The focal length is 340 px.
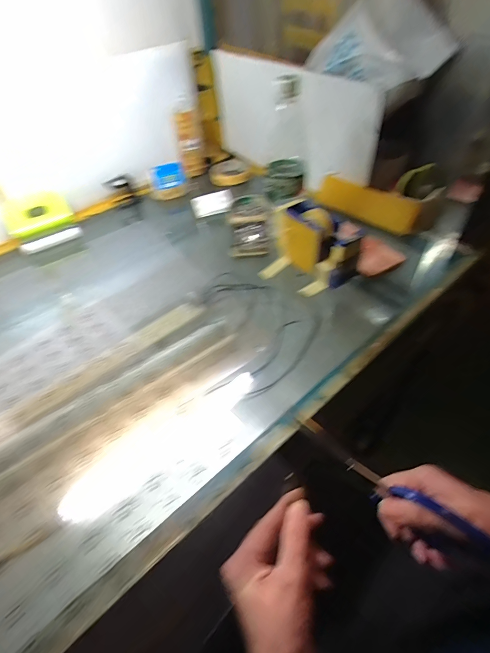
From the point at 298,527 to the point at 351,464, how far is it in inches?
2.73

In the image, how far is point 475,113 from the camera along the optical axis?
0.512 m

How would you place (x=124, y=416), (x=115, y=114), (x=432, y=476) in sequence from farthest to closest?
(x=115, y=114)
(x=124, y=416)
(x=432, y=476)

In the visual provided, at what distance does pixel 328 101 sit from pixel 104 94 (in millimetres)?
430

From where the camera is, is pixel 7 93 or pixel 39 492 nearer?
pixel 39 492

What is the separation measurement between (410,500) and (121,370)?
1.093 feet

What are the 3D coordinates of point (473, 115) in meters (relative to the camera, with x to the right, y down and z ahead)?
(0.359, -0.332, 0.528)

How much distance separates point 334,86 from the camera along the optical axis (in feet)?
1.739

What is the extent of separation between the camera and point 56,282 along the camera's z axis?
823 millimetres

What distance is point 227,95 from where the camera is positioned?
2.449 ft

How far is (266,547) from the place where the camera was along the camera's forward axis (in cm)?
28.0

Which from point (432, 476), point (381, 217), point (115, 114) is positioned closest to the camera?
point (432, 476)

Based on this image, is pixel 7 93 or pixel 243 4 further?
pixel 243 4

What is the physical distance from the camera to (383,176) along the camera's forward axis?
0.663 meters

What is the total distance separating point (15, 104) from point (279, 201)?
0.544 meters

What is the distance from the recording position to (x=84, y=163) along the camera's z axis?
68.0cm

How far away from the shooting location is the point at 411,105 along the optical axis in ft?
2.214

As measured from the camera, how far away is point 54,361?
1.439 feet

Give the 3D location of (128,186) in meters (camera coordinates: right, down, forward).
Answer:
(-0.249, -0.300, 0.718)

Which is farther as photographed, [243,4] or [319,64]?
[243,4]

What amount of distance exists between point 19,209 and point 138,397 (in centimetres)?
45.8

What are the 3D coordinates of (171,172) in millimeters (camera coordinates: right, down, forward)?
(-160, -333, 728)

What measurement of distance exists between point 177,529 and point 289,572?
0.346 ft
